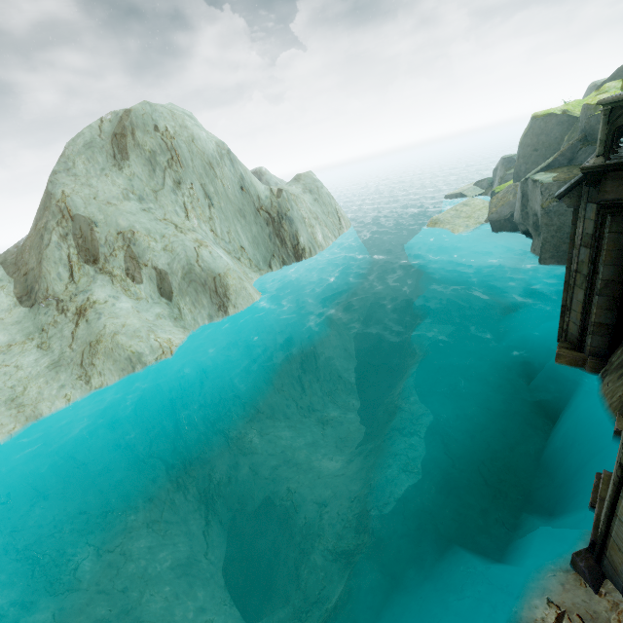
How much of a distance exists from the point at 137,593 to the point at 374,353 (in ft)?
66.6

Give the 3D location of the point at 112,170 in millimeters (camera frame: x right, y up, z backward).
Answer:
(-13061, 9229, -20438)

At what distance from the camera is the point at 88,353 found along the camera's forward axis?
1516 cm

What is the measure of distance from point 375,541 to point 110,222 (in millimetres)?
21036

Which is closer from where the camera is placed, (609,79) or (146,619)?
(146,619)

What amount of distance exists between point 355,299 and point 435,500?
2008cm

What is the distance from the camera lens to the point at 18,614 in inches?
393

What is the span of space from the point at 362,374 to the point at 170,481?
14.9 meters

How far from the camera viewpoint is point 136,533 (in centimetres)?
1282

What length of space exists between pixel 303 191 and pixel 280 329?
15642 mm

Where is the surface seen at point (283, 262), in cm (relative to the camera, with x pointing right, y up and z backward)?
(-232, 411, -2605)

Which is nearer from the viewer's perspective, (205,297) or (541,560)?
(541,560)

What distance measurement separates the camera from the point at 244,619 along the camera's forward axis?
12.5 m

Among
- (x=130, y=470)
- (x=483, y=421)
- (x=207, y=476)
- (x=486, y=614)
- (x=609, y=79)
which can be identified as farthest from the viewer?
(x=609, y=79)

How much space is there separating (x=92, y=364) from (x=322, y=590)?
13598 millimetres

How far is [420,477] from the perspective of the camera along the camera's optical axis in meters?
11.4

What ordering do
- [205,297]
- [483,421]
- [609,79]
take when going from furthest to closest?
[609,79] → [205,297] → [483,421]

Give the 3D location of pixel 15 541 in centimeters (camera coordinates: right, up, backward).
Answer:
(-1071, -832, -1126)

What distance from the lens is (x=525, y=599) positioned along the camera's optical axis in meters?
5.26

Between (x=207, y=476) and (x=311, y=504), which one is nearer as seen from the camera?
(x=311, y=504)

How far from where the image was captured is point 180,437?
15.2 metres

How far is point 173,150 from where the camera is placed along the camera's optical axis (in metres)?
21.9

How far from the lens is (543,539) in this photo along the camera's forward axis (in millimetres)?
6297
